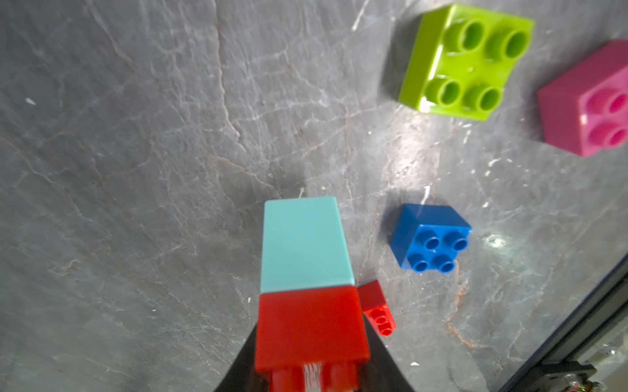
forward reach from fingertips to the giraffe seen at x=305, y=243: 0.6 cm
Wrist-cam up/down from the tool axis toward the giraffe seen at x=305, y=243: Up
